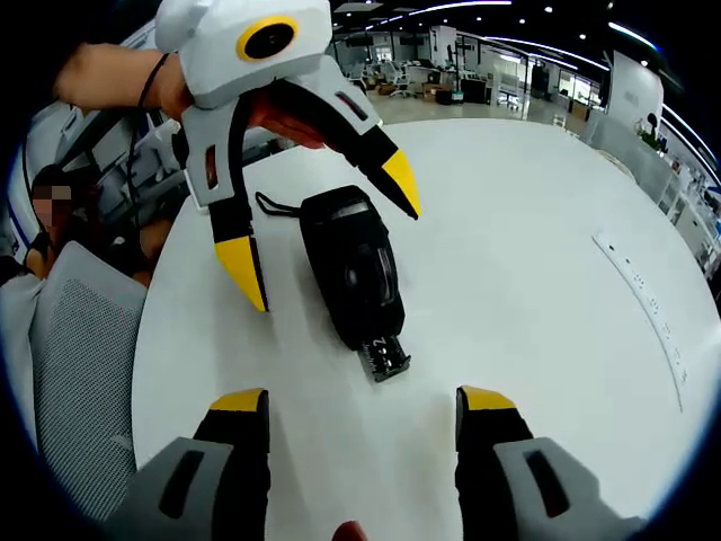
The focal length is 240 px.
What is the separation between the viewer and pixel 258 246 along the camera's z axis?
244 mm

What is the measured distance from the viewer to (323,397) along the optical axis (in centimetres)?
14.2

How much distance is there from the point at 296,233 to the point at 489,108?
4.903m

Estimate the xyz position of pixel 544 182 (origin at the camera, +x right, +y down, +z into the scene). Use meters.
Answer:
(0.282, -0.151, 0.274)

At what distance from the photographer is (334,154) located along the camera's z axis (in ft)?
1.216

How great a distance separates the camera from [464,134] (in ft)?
1.303

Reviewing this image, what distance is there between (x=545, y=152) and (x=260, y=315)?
58.9cm

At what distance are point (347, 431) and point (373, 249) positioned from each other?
0.111 meters

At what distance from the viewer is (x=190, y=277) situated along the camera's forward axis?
9.05 inches

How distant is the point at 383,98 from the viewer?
3741 millimetres

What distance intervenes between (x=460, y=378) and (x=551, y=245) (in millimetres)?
180

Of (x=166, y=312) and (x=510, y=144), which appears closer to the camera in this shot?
(x=166, y=312)

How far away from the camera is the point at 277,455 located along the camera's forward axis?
11.7 cm

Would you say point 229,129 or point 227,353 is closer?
point 229,129

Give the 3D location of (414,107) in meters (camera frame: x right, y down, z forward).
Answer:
(0.805, -2.816, 3.150)

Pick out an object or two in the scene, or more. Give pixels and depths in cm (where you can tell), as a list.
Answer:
- small metal blade hook (383, 358): 14.1 cm
- thin black cord (272, 205)

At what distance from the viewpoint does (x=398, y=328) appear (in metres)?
0.149

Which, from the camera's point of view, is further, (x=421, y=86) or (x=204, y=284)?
(x=421, y=86)
